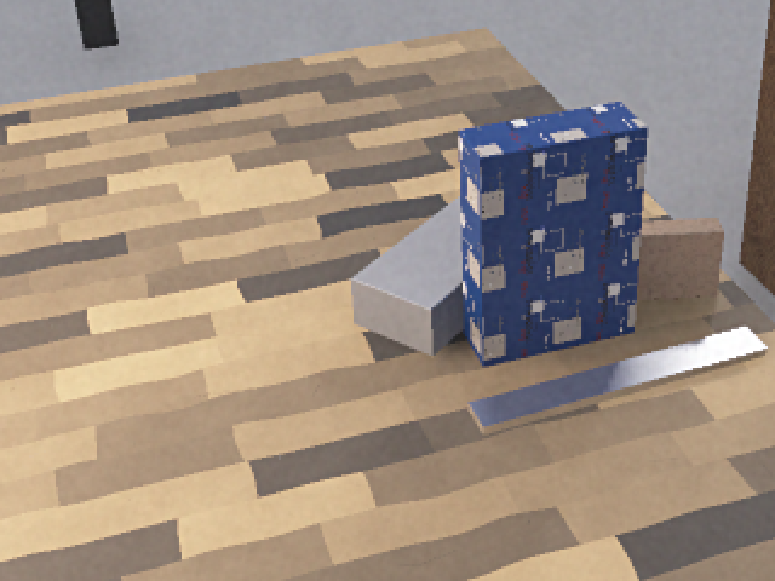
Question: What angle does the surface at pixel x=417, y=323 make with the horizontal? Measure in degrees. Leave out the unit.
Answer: 90

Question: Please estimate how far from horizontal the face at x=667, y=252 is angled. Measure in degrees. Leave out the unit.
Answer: 90

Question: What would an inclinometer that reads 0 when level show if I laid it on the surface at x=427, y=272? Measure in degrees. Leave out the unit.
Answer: 0

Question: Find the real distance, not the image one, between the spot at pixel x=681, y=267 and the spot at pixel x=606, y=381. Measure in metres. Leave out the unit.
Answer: 0.137

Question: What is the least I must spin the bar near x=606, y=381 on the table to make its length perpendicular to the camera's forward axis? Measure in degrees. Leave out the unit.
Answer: 18

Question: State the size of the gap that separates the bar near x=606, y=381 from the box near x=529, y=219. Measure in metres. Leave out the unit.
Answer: 0.036

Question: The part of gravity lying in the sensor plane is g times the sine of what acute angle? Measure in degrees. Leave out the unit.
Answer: 55

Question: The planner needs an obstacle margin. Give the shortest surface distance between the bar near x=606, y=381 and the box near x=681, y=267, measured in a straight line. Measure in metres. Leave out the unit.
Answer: 0.054

